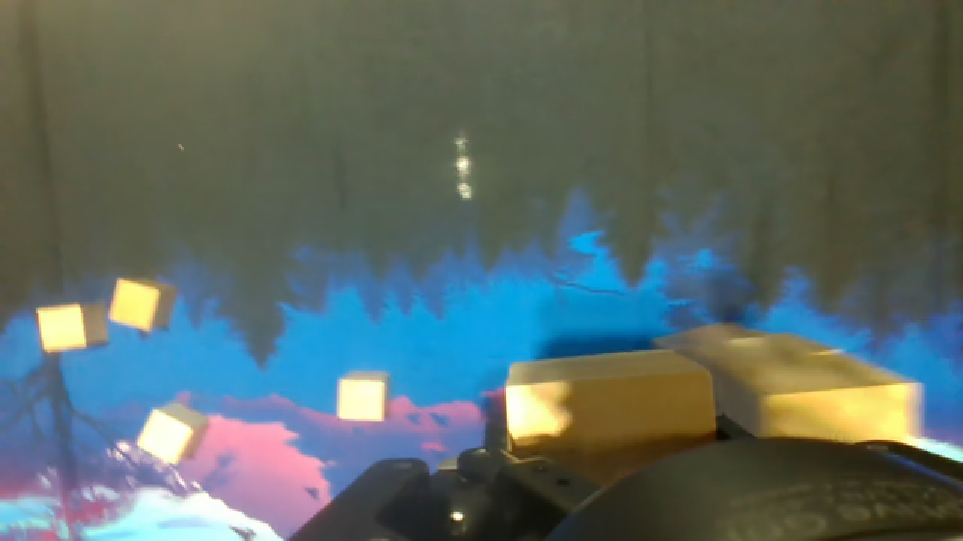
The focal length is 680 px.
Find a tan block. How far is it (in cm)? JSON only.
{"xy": [142, 307], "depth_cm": 47.7}
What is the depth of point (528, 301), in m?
0.508
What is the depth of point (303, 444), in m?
0.514
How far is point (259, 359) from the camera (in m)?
0.510
